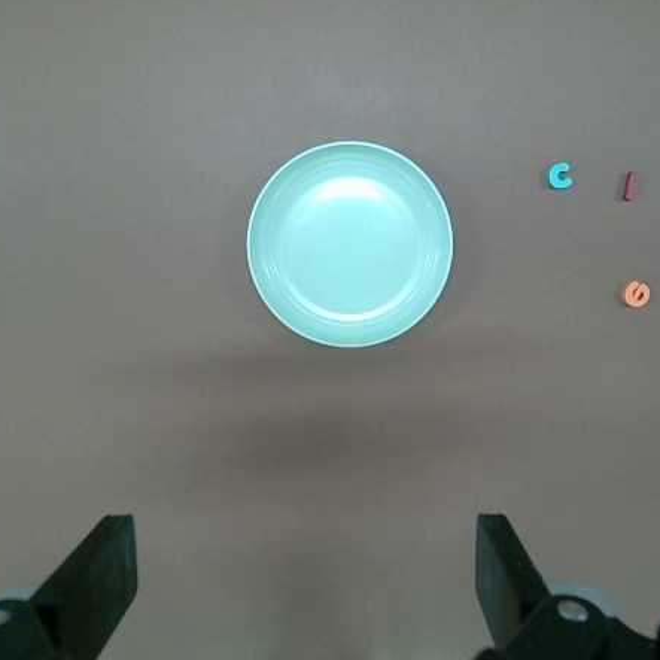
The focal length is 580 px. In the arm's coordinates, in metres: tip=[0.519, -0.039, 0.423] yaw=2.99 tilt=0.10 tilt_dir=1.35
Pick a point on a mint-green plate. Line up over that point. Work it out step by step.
Mint-green plate: pixel (350, 228)
Going straight down, the gripper lands at: (337, 290)
Gap right in the image ≈ 0.015 m
Gap up in the image ≈ 0.061 m
Image right, in the arm's axes = (cos(yaw), sin(yaw)) = (cos(2.99), sin(2.99)) = (-0.989, 0.151)
Image up, in the arm's axes = (-sin(yaw), cos(yaw)) = (-0.151, -0.989)
Move = gap right * image right + gap up * image up = 0.015 * (-0.989, 0.151) + 0.061 * (-0.151, -0.989) = (-0.024, -0.058) m
Goal = tip + move = (0.519, -0.039) + (-0.024, -0.058) = (0.495, -0.097) m
Length of the move = sqrt((-0.024)^2 + (-0.058)^2) = 0.063 m
Lined up before moving (within 0.02 m)? 0.063 >= 0.02, so no
